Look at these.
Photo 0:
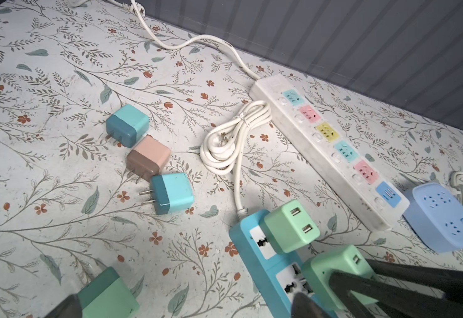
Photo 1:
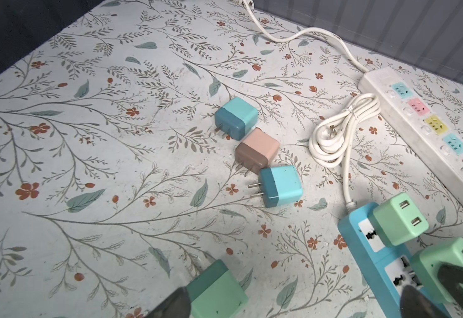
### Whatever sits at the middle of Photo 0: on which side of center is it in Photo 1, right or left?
right

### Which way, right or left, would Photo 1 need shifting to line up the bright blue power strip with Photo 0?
left

